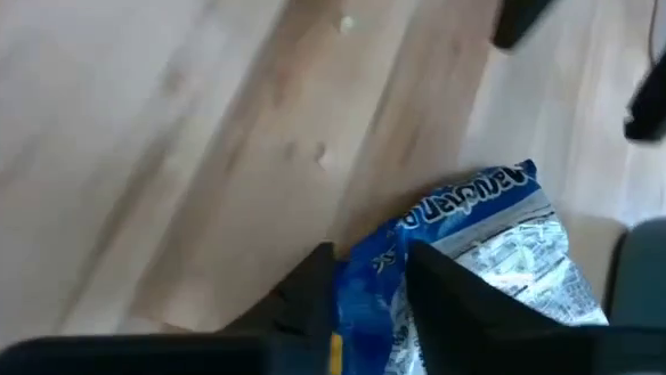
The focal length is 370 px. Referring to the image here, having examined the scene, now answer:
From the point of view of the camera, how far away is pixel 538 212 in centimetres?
12.1

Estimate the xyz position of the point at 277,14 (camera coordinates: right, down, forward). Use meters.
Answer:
(-0.017, -0.052, 0.112)

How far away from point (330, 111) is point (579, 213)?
153 mm

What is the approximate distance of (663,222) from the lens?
200mm

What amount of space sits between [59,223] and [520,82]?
0.181 metres

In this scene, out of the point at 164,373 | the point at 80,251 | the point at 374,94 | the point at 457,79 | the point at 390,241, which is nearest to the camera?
the point at 164,373

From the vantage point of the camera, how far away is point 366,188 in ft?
0.406

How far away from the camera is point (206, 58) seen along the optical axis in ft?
0.330

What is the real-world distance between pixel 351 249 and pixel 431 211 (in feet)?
0.089

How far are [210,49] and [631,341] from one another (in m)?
0.105

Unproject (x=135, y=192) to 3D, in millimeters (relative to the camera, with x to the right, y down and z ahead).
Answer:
(-48, 1, 90)

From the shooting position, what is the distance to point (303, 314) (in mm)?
63

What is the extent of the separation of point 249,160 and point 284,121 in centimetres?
1.6

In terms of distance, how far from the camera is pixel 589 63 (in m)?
0.203

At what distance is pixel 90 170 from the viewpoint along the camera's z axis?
86 millimetres

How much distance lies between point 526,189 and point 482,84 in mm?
56

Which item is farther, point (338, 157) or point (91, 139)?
point (338, 157)

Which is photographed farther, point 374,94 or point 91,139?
point 374,94

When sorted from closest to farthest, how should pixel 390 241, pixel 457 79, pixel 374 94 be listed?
pixel 390 241, pixel 374 94, pixel 457 79

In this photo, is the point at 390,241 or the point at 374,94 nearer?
the point at 390,241

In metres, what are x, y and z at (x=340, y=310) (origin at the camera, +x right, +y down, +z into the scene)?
(0.002, 0.032, 0.096)

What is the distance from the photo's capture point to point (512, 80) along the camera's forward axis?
167 mm

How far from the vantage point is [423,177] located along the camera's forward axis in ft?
0.449
